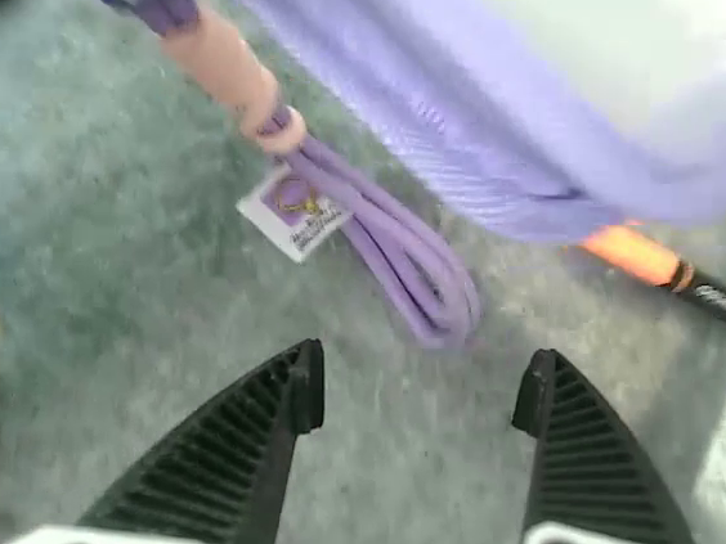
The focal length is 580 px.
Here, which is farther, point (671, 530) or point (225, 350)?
point (225, 350)

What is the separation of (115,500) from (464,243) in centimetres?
14.3

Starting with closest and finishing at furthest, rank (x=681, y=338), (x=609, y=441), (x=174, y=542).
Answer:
(x=174, y=542), (x=609, y=441), (x=681, y=338)

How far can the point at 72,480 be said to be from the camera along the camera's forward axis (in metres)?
0.20

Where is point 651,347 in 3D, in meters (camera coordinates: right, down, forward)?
(0.099, 0.026, 0.199)

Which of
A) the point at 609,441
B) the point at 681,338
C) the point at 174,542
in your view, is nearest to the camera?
the point at 174,542

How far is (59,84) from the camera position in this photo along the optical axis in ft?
0.68

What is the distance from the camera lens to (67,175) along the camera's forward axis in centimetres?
20.5

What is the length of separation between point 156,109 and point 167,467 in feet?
0.49

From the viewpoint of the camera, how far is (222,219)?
203 millimetres

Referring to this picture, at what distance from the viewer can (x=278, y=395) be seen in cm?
11.2

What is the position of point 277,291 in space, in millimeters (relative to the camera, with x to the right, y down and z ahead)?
(-30, 7, 202)

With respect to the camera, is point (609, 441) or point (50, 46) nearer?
point (609, 441)

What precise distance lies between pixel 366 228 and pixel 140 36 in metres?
0.10

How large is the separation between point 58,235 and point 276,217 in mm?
76

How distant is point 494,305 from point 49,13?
0.19m

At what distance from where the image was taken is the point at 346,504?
7.88 inches

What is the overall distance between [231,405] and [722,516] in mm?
182

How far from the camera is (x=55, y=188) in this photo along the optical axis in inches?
8.08

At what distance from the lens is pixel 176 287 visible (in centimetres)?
20.3

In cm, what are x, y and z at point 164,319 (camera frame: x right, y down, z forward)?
(-6.9, 1.6, 20.3)

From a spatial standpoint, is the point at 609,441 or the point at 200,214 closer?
the point at 609,441

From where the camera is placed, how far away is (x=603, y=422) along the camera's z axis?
0.336 feet
